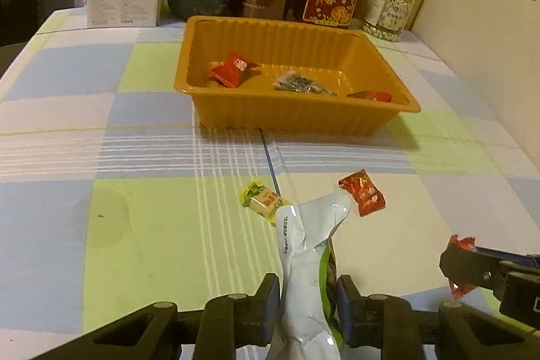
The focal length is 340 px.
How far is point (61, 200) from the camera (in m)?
0.25
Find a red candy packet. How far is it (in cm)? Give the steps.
Position in the image: (358, 183)
Endpoints: (350, 174), (375, 210)
Span in the image = √((375 - 350)² + (210 - 174)²) = 44 px
Real span ≈ 4.4 cm
Distance from the camera = focal length × real span / span in the image = 340 × 4.4 / 44 = 34.0 cm
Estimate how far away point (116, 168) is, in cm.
28.9
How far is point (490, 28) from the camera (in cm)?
56.0
